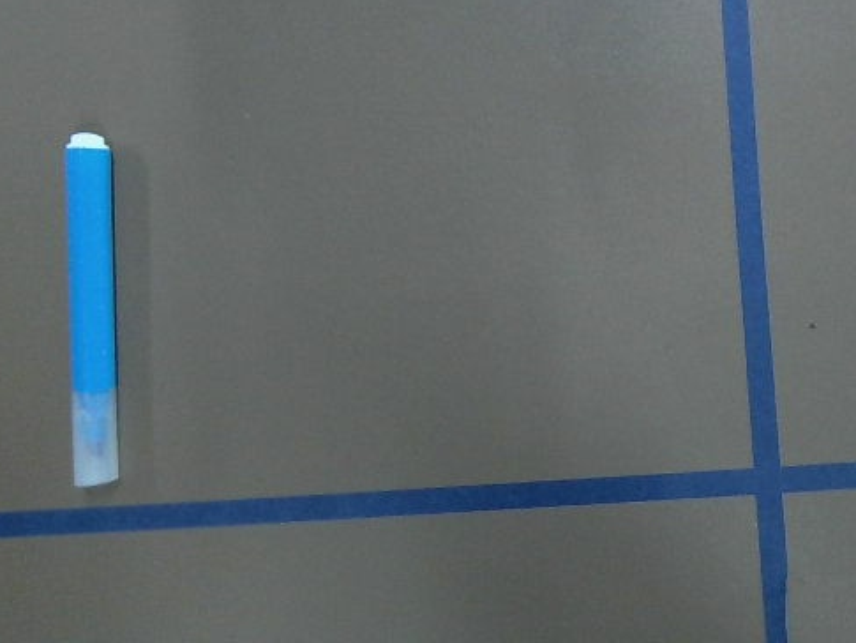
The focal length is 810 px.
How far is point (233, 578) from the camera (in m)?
0.315
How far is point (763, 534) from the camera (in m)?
0.309
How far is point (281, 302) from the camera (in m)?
0.318
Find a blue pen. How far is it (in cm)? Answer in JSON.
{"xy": [87, 152], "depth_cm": 31.0}
